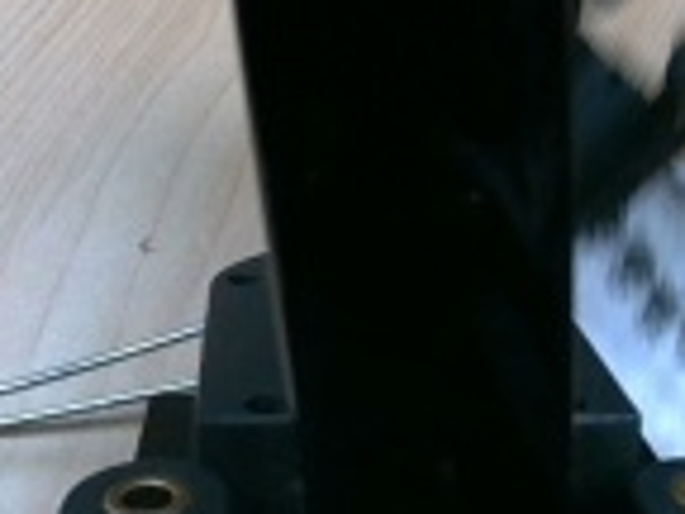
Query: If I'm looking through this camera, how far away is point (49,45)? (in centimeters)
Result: 27.8 centimeters.
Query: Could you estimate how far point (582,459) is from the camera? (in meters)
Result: 0.083 meters.
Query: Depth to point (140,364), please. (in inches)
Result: 8.7 inches.
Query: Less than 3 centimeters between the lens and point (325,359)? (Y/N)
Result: N.
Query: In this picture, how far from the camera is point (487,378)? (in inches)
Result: 2.6 inches.
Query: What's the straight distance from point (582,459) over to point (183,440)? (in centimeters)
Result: 3.5 centimeters.
